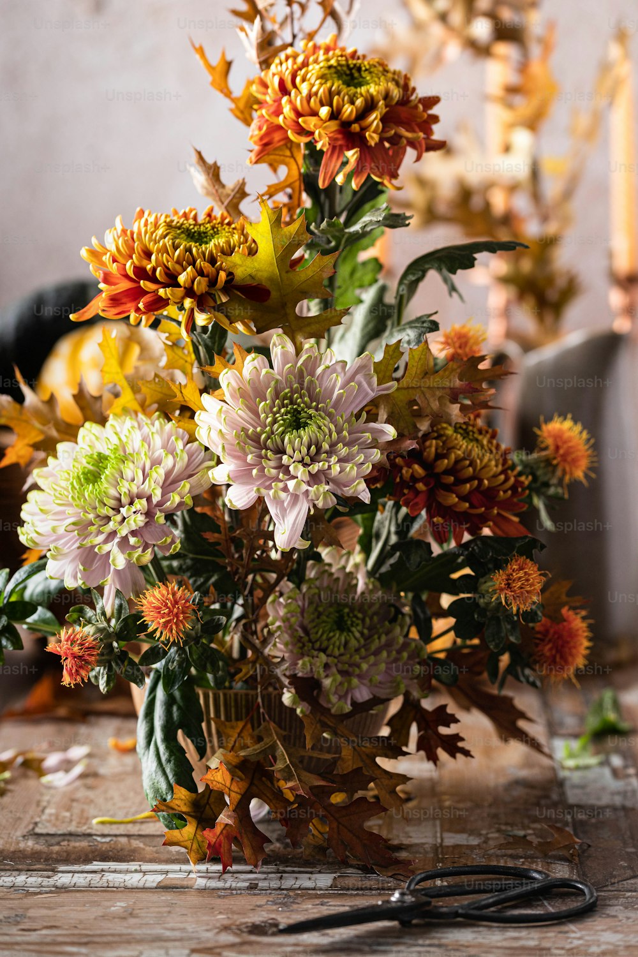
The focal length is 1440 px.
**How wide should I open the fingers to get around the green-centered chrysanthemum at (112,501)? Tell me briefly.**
11.0 cm or so.

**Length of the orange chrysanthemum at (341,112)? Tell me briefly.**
Estimated 11.4 cm.

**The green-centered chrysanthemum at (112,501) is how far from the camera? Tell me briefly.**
Depth: 80.1 cm.

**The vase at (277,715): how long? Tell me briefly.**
Around 15.3 cm long.

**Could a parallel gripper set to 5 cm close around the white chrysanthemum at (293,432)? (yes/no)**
no

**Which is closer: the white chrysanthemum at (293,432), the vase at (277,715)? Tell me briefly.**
I'd say the white chrysanthemum.

